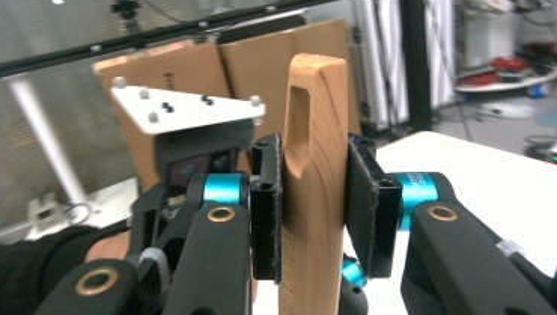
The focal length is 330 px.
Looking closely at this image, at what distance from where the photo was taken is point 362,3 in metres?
1.986

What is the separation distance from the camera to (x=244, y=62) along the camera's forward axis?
1821mm

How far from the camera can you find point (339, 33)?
1.982 m

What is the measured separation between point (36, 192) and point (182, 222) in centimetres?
266.2

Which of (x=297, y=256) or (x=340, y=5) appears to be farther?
(x=340, y=5)

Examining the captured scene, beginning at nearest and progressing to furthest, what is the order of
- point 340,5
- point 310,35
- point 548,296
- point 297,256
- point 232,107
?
point 548,296, point 297,256, point 232,107, point 310,35, point 340,5

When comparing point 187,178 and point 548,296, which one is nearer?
point 548,296

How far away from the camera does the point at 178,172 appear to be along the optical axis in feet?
0.559

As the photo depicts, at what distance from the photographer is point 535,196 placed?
0.460 meters

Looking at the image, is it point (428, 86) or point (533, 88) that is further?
point (533, 88)

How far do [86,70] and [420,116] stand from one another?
2101 mm

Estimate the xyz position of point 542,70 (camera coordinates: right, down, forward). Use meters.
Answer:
(2.176, -0.720, 2.662)

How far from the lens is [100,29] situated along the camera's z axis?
199.1cm

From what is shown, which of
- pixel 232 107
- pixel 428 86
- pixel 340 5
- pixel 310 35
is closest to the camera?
pixel 232 107

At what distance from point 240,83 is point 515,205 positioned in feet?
5.156

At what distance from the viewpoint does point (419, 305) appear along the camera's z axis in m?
0.069

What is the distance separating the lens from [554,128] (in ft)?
6.707

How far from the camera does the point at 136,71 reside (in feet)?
5.550

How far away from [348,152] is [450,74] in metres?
2.819

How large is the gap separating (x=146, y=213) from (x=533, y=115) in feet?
9.284

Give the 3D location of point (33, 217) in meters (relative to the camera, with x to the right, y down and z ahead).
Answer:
(-1.511, 0.372, 2.008)

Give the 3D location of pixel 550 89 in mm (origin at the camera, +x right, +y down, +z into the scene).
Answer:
(2188, -546, 2607)

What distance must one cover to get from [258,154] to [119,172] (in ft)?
8.757
